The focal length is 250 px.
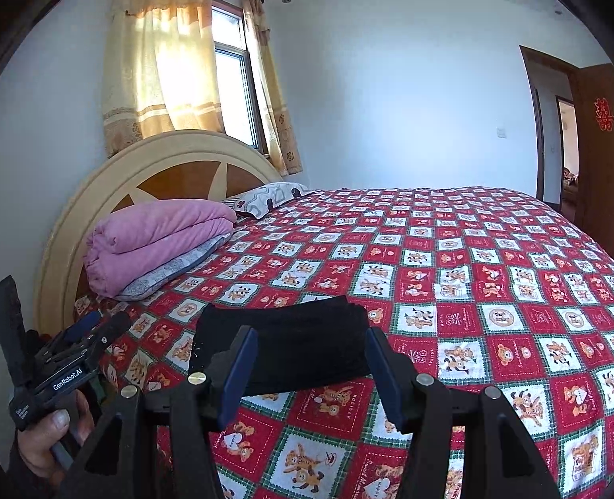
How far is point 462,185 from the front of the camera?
6.400ft

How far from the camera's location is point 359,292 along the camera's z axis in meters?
0.489

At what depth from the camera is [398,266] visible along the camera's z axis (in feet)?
1.854

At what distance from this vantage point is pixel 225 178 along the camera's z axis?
1.393 metres

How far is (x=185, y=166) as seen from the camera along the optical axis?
1.114 metres

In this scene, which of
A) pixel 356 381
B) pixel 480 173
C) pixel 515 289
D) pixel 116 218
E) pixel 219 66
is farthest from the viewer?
pixel 480 173

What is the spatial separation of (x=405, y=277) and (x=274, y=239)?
18.45 inches

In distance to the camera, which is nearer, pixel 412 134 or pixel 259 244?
pixel 259 244

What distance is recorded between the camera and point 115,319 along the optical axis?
156mm

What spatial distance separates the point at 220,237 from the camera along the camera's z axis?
869 millimetres

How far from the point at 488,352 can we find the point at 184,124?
5.010 ft

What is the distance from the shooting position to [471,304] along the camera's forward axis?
0.383m

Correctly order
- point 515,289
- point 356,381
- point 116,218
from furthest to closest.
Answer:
1. point 116,218
2. point 515,289
3. point 356,381

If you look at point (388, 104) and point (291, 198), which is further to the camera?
point (388, 104)

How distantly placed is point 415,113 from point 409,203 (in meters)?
1.441

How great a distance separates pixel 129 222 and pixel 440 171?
237.9 cm

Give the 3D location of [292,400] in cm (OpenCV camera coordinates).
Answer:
(-2.0, 20.0, 28.0)

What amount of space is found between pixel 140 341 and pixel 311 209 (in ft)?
3.089

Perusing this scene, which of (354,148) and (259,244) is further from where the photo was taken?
(354,148)

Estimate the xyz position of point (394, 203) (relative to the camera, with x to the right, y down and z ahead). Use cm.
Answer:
(41.2, -22.3, 109.5)

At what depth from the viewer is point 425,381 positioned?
0.068 meters

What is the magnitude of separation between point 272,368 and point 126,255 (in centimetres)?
54.9

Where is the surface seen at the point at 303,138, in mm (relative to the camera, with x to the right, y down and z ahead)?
(-41, -1169, 2383)
